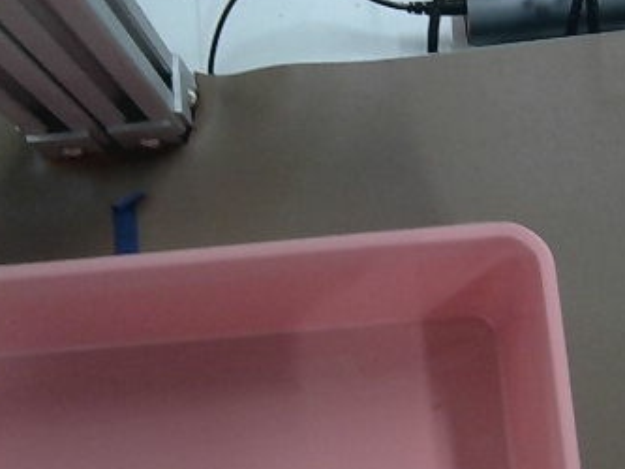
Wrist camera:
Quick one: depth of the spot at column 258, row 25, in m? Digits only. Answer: 0.518
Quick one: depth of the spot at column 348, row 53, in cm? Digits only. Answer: 50.5
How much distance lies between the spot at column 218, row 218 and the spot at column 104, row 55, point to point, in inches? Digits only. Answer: 3.6
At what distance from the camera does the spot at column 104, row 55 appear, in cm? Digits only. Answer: 30.6
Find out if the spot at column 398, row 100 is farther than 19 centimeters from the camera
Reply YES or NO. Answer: YES
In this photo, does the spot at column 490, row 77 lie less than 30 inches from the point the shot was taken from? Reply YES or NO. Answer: YES
